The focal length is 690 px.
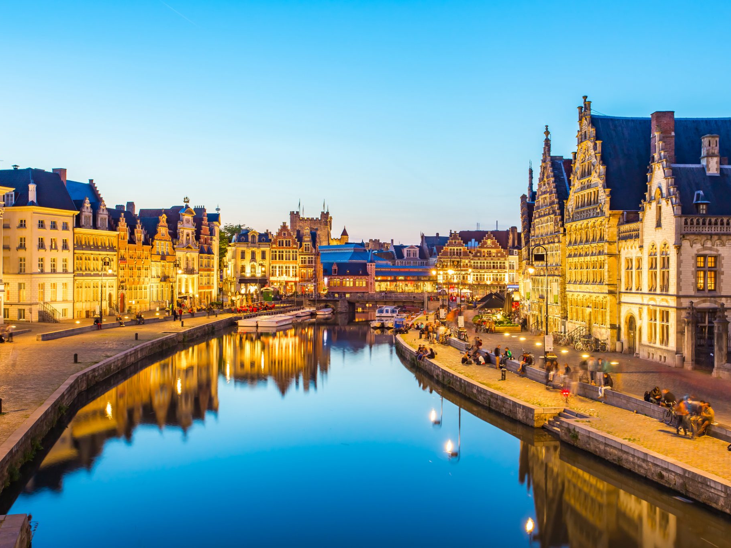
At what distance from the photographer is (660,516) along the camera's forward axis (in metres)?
18.0

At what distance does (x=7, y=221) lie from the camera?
190 feet

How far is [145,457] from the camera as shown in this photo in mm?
24682

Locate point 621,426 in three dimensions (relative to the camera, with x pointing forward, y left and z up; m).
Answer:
(22.33, -8.30, -4.94)

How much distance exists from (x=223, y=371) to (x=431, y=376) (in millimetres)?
14049

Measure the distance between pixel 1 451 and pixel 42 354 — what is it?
21.0 metres

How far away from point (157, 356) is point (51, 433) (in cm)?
2149

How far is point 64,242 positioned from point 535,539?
2124 inches

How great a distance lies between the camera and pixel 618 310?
38114 mm

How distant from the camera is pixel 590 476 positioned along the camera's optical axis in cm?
2124

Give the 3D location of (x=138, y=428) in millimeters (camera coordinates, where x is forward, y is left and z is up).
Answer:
(28596, 9388, -6389)

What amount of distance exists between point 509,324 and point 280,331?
28.1 metres

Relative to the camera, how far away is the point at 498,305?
6253cm

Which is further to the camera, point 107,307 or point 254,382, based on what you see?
point 107,307

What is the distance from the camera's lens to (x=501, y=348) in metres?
41.7

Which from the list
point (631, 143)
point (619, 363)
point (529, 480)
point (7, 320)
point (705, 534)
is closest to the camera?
point (705, 534)

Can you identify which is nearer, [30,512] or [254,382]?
[30,512]

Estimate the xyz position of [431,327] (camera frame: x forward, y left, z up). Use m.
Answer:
(55.85, -5.39, -4.37)

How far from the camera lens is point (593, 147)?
40.4 metres

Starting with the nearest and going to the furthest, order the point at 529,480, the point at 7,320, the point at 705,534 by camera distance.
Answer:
the point at 705,534 < the point at 529,480 < the point at 7,320

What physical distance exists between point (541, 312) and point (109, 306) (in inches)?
1623

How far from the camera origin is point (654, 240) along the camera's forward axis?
113ft

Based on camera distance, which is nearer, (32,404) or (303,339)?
(32,404)
